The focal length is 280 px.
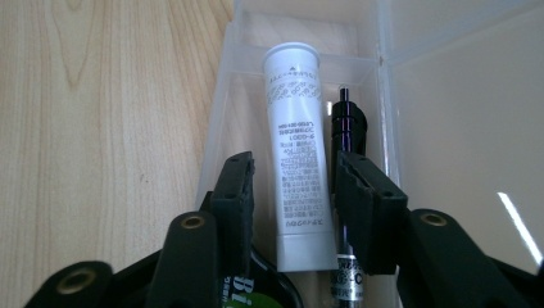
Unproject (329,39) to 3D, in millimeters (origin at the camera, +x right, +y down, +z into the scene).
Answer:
(32, -63, 154)

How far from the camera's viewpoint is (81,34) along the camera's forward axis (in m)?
0.143

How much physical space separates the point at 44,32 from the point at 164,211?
0.114 metres

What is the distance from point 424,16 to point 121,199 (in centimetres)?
19.1

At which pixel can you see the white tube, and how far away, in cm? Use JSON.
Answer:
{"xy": [297, 154], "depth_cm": 9.4}

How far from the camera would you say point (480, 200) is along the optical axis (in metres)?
0.128

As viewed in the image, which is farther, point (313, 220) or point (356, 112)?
point (356, 112)

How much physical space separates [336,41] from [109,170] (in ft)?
0.430

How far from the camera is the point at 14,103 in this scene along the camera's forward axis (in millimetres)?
127

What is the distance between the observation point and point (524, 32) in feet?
0.544

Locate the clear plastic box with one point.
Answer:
(221,116)

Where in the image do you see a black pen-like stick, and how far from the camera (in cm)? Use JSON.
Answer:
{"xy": [347, 131], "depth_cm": 11.2}

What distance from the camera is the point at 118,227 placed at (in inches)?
4.43

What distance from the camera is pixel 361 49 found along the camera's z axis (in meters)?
0.153

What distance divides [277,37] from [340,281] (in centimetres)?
12.3

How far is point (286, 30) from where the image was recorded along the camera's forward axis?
15.3 cm

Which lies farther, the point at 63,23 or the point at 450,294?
the point at 63,23

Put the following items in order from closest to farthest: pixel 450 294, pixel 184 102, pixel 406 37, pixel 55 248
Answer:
pixel 450 294, pixel 55 248, pixel 184 102, pixel 406 37

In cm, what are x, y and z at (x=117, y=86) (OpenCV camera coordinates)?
(-7.4, -3.2, 13.4)

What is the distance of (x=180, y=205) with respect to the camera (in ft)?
0.385
